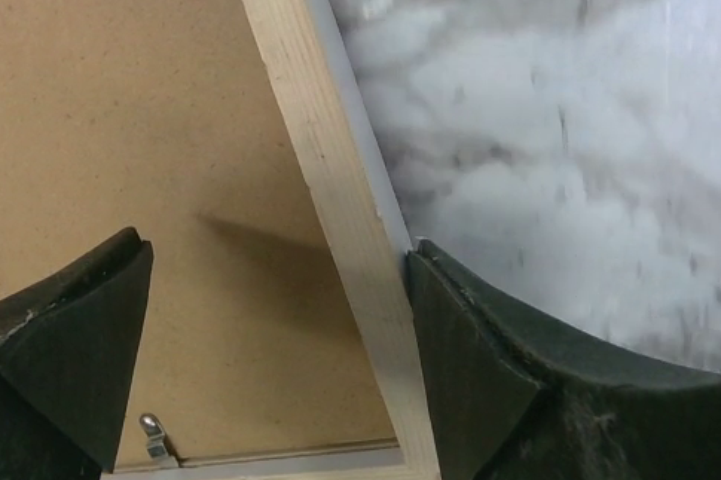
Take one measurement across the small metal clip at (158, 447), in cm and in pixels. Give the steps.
Physical span ~ 2.0 cm
Opposite edges: (144, 414), (168, 467)
Apparent span = sqrt((168 - 144)**2 + (467 - 414)**2) = 58 px
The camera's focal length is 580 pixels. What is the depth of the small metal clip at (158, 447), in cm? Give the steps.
Distance from the camera = focal length * physical span / apparent span = 580 * 2.0 / 58 = 20.0 cm
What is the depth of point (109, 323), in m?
0.120
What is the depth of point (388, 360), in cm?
14.8
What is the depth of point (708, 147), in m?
0.134
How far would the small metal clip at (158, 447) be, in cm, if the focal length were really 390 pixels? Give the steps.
Distance from the camera = focal length * physical span / apparent span = 390 * 2.0 / 58 = 13.4 cm
